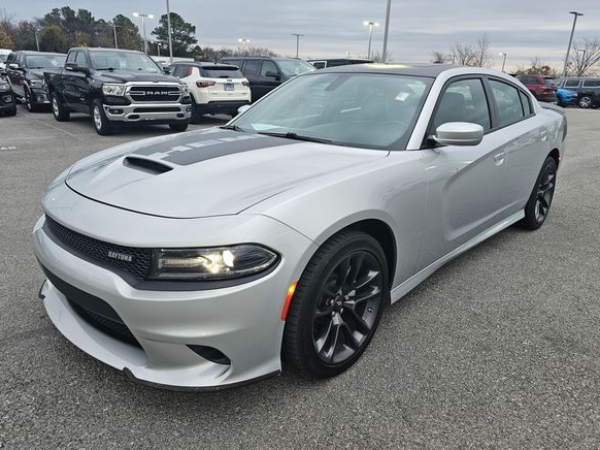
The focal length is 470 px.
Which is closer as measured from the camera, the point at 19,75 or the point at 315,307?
the point at 315,307

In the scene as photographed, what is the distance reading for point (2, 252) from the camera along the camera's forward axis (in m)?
3.99

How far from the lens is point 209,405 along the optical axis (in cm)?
227

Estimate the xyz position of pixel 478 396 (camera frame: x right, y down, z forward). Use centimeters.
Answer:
(89, 86, 235)

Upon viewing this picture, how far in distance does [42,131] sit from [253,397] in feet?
35.8

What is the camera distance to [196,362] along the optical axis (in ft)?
6.61

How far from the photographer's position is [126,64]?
1111 cm

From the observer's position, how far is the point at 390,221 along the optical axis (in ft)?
8.46

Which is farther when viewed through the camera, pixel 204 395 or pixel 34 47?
pixel 34 47

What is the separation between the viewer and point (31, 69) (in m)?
14.5

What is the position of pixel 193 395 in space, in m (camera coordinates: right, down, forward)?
(-0.53, 0.84, 2.34)

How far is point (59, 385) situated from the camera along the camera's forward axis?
7.74 ft

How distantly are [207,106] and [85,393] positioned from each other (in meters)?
11.1

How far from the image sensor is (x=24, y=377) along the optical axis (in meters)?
2.42

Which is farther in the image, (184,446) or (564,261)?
(564,261)

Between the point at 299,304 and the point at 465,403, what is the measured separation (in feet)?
3.18

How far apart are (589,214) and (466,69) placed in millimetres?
3050

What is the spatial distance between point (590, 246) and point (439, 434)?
329 cm

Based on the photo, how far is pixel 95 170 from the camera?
2.69 meters

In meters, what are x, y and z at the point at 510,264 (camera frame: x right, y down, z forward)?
(1.78, 0.33, 3.98)

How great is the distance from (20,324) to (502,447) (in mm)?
2753

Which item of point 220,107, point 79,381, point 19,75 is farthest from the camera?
point 19,75

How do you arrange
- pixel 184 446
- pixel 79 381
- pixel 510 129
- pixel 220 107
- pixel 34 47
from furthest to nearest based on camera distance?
pixel 34 47
pixel 220 107
pixel 510 129
pixel 79 381
pixel 184 446
